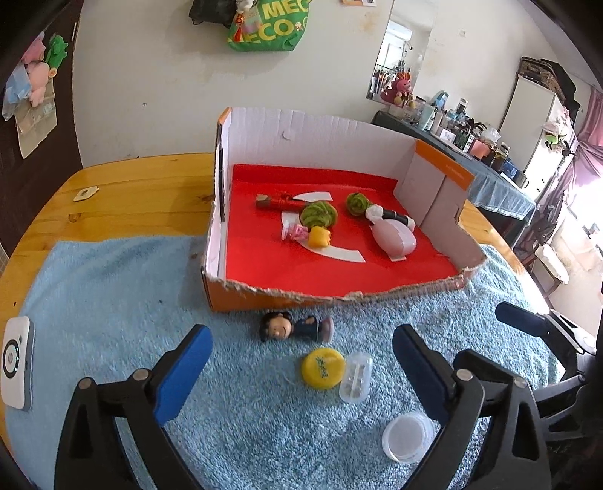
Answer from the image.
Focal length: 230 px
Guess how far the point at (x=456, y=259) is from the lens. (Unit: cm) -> roughly 22.8 cm
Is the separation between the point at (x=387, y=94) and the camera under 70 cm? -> no
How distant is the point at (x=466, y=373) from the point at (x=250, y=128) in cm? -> roughly 28.4 cm
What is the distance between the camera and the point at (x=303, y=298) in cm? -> roughly 13.0 cm
